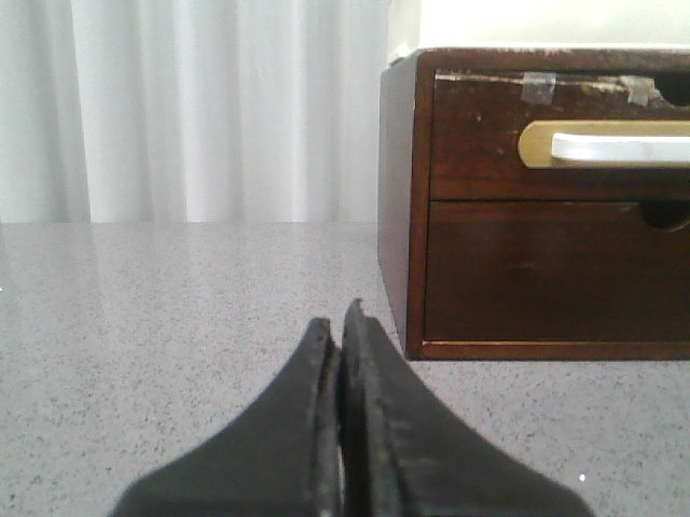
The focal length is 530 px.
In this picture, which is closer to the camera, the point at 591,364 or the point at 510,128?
the point at 510,128

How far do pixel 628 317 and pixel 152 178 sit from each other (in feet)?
2.10

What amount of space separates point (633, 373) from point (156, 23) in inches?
26.83

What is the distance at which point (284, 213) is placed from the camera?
2.601 ft

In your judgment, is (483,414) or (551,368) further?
(551,368)

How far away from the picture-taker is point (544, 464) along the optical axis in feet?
0.89

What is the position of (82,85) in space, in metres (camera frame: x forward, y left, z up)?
(0.732, 0.362, 0.205)

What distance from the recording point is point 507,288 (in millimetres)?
365

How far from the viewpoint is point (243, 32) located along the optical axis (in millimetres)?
716

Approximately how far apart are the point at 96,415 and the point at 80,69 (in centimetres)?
57.1

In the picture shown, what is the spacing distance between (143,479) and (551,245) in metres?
0.34

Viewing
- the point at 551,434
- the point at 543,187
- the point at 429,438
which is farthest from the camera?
the point at 543,187

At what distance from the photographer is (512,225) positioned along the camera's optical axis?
1.162ft

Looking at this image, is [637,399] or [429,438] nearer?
[429,438]

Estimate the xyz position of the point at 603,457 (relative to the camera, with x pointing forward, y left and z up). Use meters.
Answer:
(0.278, -0.134, -0.116)

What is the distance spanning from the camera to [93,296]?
1.659ft

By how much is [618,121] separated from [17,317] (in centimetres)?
49.1

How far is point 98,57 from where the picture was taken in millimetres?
722

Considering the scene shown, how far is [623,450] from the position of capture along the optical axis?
11.12 inches

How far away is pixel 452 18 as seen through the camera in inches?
14.45

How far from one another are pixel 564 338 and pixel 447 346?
8.2cm

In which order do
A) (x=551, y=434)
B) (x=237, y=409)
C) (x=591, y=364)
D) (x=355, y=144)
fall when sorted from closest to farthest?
1. (x=551, y=434)
2. (x=237, y=409)
3. (x=591, y=364)
4. (x=355, y=144)

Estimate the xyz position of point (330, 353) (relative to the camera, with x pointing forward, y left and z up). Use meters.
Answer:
(0.104, 0.003, -0.023)
